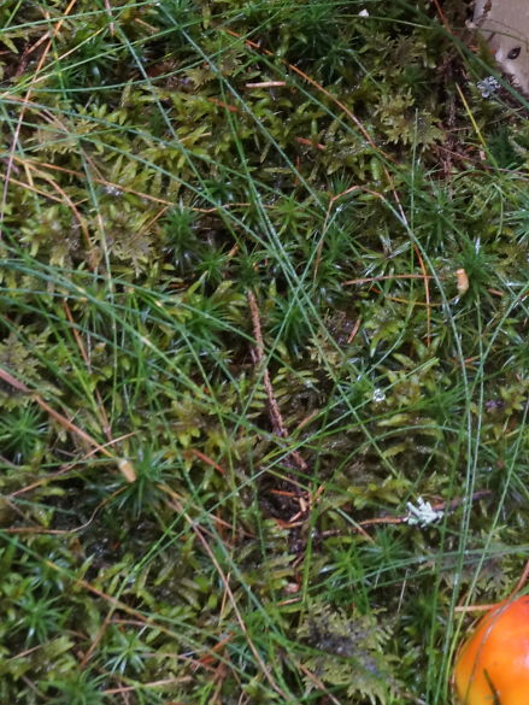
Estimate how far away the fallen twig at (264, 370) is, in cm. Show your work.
Edge pixels: (248, 291), (300, 469)
Actual size ≈ 5.3 cm
Size in the image = √((300 - 248)² + (469 - 291)²) = 185 px
Focal length ≈ 2300 px
Distance from the camera = focal length · actual size / size in the image = 2300 · 5.3 / 185 = 65.9 cm
